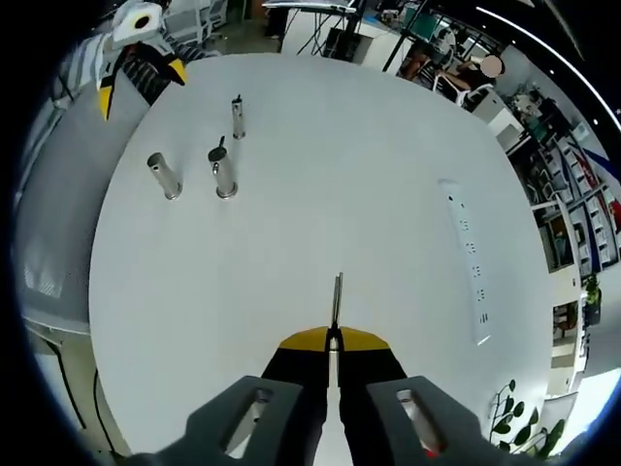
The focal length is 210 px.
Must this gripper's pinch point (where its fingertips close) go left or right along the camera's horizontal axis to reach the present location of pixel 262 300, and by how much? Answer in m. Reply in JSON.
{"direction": "left", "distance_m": 0.064}

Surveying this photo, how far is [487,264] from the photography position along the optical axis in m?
0.290

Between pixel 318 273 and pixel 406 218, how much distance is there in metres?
0.146

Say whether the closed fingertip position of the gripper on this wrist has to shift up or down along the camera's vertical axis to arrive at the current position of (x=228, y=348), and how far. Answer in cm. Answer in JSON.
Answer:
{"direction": "down", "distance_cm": 4.6}

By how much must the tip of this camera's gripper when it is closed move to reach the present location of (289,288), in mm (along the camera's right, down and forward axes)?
(-38, -11, 78)

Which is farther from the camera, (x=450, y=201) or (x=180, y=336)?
(x=450, y=201)

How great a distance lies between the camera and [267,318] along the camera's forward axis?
18.7cm

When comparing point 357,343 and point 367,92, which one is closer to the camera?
point 357,343

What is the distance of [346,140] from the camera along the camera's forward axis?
297 mm

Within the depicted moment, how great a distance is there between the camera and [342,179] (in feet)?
0.874

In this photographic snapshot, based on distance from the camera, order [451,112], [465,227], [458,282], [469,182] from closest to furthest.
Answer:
1. [458,282]
2. [465,227]
3. [469,182]
4. [451,112]

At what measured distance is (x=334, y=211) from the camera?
0.246 m

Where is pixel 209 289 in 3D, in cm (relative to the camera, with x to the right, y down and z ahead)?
(-11.6, 5.2, 18.2)

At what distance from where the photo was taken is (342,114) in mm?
322

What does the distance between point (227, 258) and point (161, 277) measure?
3.29 inches

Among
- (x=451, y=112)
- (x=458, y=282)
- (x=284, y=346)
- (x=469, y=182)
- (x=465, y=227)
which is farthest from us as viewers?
(x=451, y=112)

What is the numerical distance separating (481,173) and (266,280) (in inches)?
21.57

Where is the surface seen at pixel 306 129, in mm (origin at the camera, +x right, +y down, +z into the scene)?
(-26, -168, 286)

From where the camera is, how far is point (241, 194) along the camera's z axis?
0.225 m

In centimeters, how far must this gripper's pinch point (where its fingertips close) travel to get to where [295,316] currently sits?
7.8

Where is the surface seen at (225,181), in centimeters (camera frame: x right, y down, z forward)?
(-10.3, -6.1, 19.5)

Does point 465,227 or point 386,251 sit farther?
point 465,227

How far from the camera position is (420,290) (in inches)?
9.36

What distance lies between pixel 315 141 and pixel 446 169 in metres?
0.268

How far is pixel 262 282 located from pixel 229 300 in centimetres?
4.0

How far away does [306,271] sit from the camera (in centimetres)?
21.4

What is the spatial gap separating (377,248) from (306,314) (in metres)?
0.115
